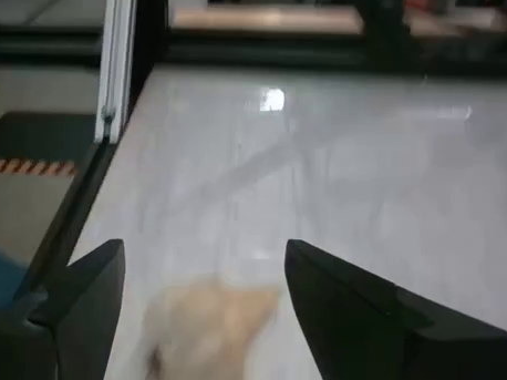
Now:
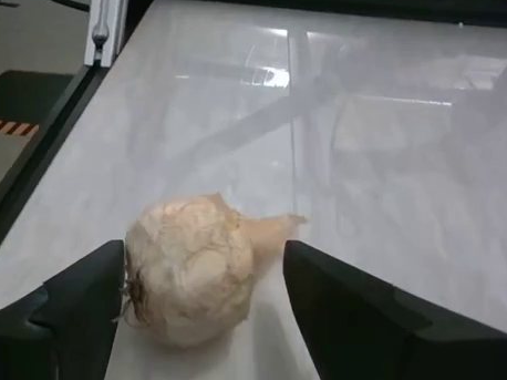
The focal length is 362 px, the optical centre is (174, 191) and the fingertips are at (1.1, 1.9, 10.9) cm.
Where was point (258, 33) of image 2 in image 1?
[248, 98]
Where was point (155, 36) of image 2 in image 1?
[157, 108]
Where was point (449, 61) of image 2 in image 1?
[417, 114]
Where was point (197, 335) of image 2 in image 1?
out of view
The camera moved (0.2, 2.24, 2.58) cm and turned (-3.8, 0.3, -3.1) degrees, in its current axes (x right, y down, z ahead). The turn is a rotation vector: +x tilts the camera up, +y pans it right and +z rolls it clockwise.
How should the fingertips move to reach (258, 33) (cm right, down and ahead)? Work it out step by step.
Same point in image 1: (248, 98)
Lens distortion: small
With the camera's turn undone = (248, 98) rotated by (3.8, -0.3, 3.1) degrees = (253, 76)
Shift in y = 76 - 33 = 43 px
Pixels from centre = 76 - 191 = -115 px
Depth = (focal length * move down - pixels from centre * move ahead) / shift = (362 * 2.24 - (-115) * 2.58) / 43 = (810.88 - (-296.7)) / 43 = 1107.58 / 43 = 25.8 cm
Right of the camera = (x - centre x) * depth / focal length = (258 - 174) * 25.8 / 362 = 6.0 cm
Down from the camera = (y - centre y) * depth / focal length = (33 - 191) * 25.8 / 362 = -11.3 cm
Offset = (right, down, depth) - fingertips = (6.0, -11.3, 25.8) - (1.1, 1.9, 10.9) = (4.9, -13.2, 14.9) cm
If I closed now, would that point be between the fingertips? no
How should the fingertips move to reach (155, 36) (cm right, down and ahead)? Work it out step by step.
Same point in image 1: (157, 108)
Lens distortion: small
With the camera's turn undone = (157, 108) rotated by (3.8, -0.3, 3.1) degrees = (160, 81)
Shift in y = 81 - 36 = 45 px
Pixels from centre = 81 - 191 = -110 px
Depth = (focal length * move down - pixels from centre * move ahead) / shift = (362 * 2.24 - (-110) * 2.58) / 45 = (810.88 - (-283.8)) / 45 = 1094.68 / 45 = 24.3 cm
Right of the camera: about -1.3 cm
Down from the camera: about -10.6 cm
Offset = (right, down, depth) - fingertips = (-1.3, -10.6, 24.3) - (1.1, 1.9, 10.9) = (-2.4, -12.5, 13.4) cm
If I closed now, would that point be between the fingertips? no
